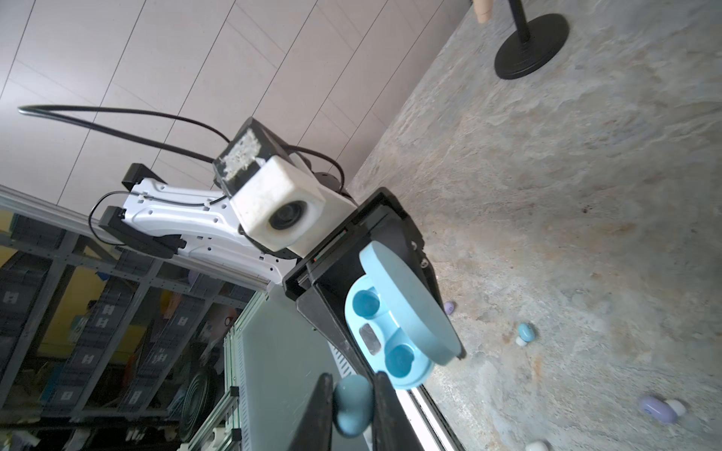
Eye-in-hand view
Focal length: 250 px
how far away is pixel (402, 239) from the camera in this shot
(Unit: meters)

0.149 m

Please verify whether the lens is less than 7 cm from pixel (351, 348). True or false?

false

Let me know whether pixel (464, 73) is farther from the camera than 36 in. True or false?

false

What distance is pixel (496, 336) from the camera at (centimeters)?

35.1 cm

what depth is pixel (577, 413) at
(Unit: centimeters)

27.2 cm

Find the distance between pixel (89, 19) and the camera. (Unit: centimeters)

48.1 cm

